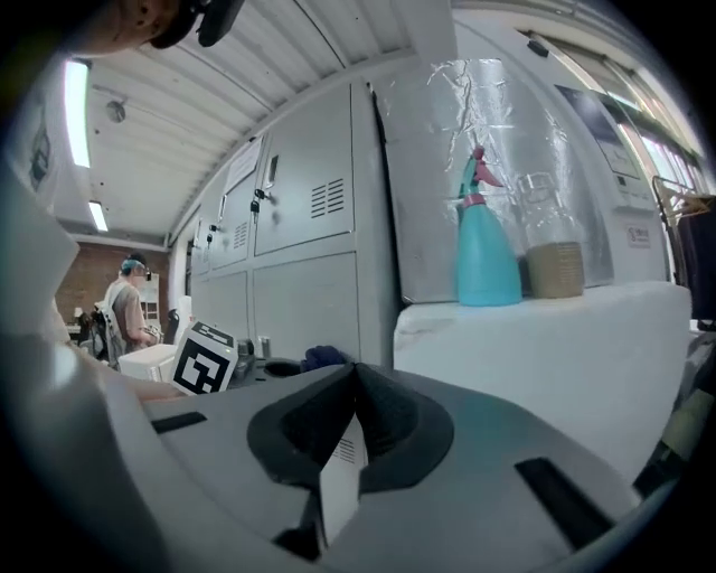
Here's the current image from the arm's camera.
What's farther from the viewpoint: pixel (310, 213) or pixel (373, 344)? Pixel (310, 213).
